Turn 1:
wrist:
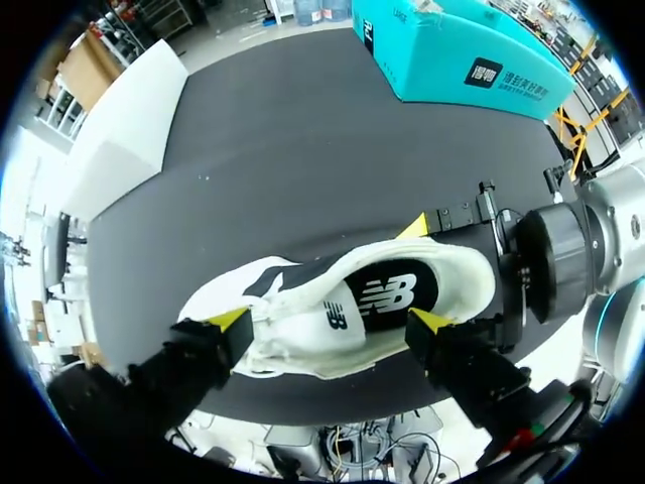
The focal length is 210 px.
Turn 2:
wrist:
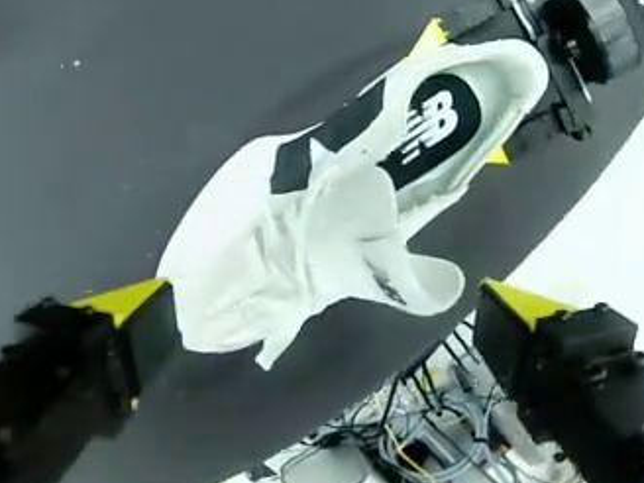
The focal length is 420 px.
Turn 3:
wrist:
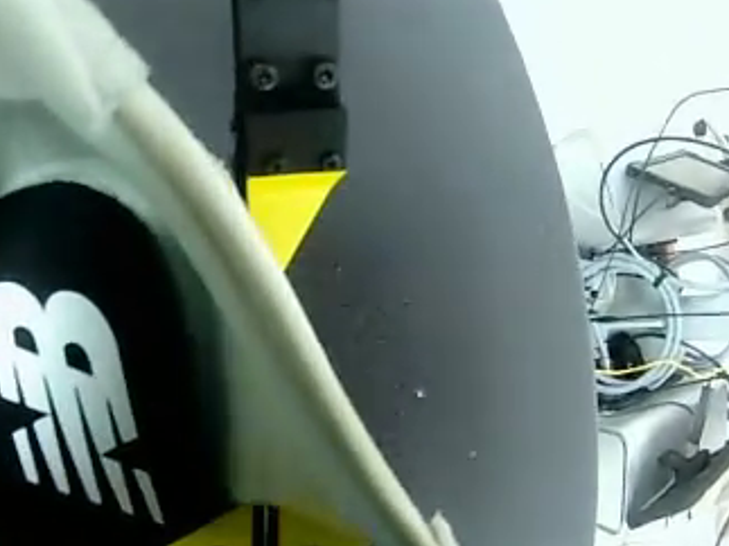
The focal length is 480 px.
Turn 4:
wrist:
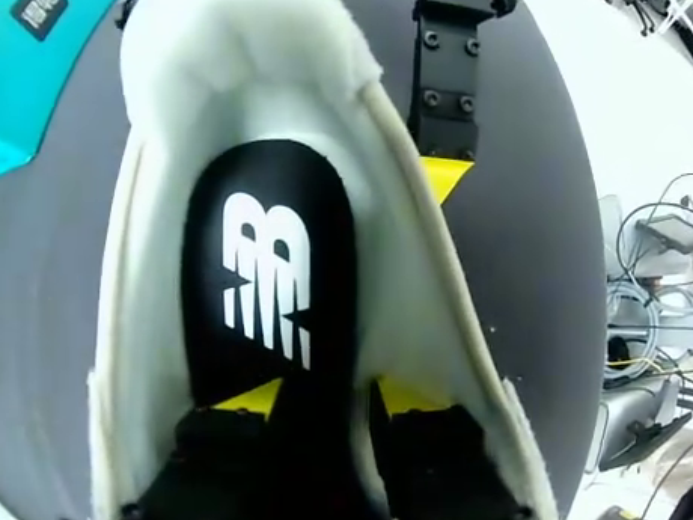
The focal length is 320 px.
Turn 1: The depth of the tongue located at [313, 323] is 5 inches.
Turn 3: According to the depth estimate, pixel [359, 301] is 6 inches from the camera.
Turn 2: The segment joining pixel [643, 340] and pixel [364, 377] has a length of 80 inches.
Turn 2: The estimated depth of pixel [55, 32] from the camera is 9 inches.
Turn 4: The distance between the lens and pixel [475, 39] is 3 inches.
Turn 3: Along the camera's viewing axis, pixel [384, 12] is 7 inches out.
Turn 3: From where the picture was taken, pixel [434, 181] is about 6 inches away.
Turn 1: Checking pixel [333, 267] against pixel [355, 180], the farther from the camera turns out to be pixel [355, 180].
